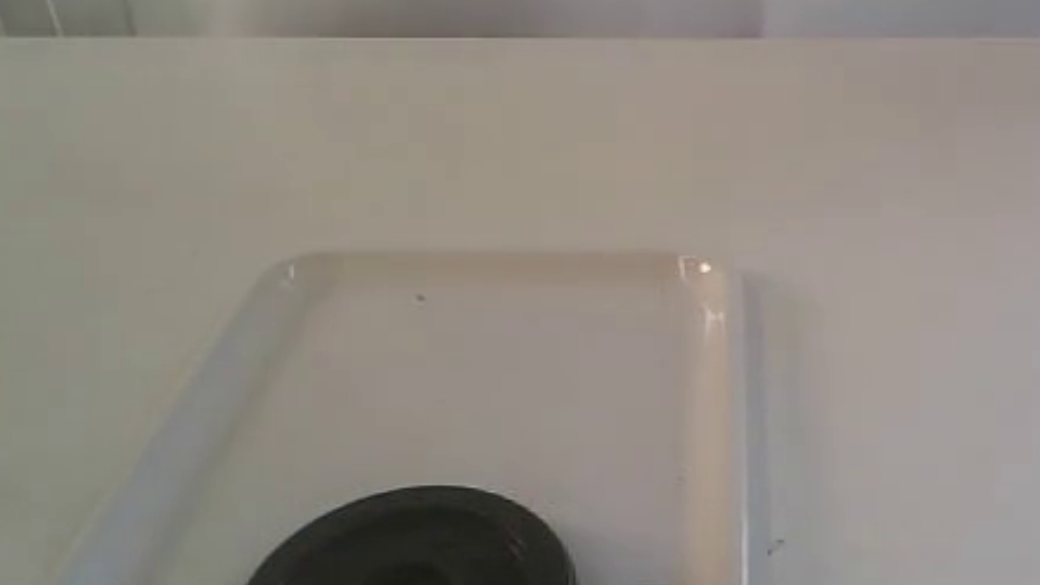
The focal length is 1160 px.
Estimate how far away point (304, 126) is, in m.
0.614
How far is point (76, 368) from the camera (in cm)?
44.4
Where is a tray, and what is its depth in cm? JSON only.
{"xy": [557, 382], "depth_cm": 42.7}
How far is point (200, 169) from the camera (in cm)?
57.7
